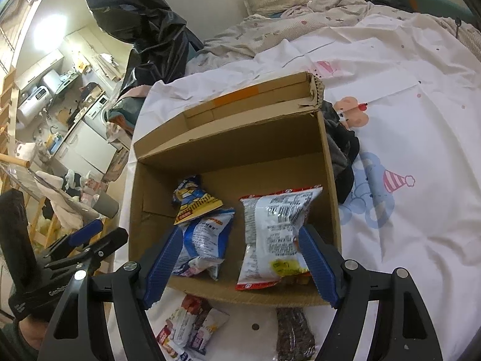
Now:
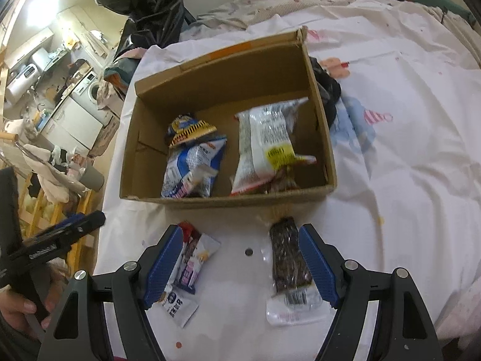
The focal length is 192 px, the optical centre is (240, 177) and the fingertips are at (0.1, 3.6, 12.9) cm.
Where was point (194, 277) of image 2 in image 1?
[204, 343]
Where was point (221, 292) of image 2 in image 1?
[229, 359]
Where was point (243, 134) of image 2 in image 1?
[248, 229]
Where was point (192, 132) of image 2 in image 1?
[197, 208]
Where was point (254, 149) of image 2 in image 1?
[258, 256]
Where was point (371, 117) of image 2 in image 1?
[391, 182]
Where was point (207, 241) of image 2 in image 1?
[216, 315]
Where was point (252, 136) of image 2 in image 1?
[257, 239]
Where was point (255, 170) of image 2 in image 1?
[259, 273]
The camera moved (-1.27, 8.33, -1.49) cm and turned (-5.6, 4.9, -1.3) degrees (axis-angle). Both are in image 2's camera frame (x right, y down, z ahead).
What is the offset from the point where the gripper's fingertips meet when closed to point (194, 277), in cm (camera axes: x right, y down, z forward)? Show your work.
Same point in image 1: (204, 343)
Lens distortion: too large to triangulate
Depth by eye ≈ 22.3 cm
Right of the camera ≈ -6.0 cm
Down from the camera ≈ 13.2 cm
From the fingertips = (right, down, depth) − fingertips = (-6.0, 13.2, 22.3) − (0.1, 3.6, 12.9) = (-6.1, 9.6, 9.4) cm
Would closing now pinch that exact spot? no
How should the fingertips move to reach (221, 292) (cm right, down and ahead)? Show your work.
Same point in image 1: (229, 359)
Lens distortion: too large to triangulate
Depth by eye ≈ 21.1 cm
Right of the camera ≈ -2.4 cm
Down from the camera ≈ 14.6 cm
From the fingertips = (right, down, depth) − fingertips = (-2.4, 14.6, 21.1) − (0.1, 3.6, 12.9) = (-2.5, 11.0, 8.2) cm
Would closing now pinch that exact spot? no
